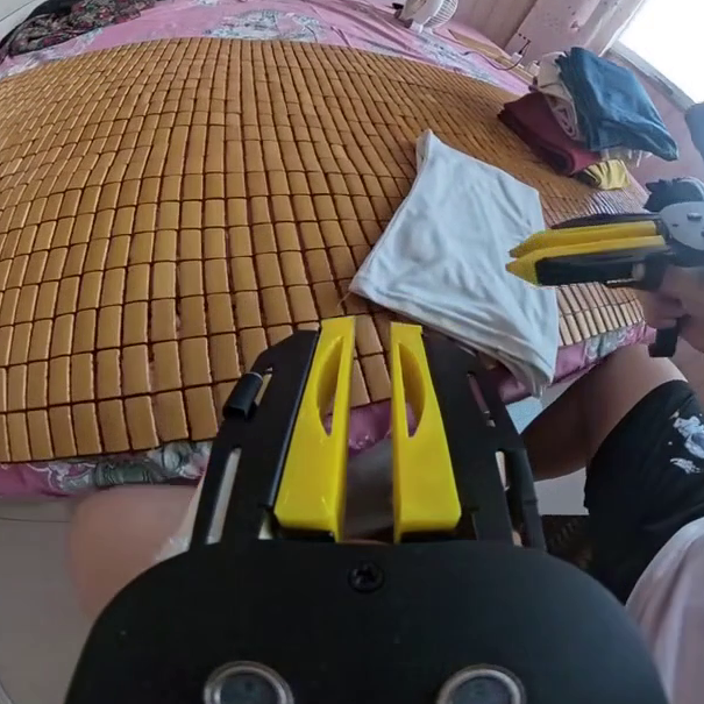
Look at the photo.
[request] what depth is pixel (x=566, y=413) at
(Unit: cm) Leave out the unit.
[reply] 57.4
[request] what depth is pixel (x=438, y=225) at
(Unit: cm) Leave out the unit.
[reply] 42.6
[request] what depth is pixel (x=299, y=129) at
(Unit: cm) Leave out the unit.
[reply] 45.8
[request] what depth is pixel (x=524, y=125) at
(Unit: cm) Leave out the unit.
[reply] 65.5
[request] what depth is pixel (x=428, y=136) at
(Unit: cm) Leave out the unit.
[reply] 49.0
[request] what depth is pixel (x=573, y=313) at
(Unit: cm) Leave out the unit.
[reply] 43.9
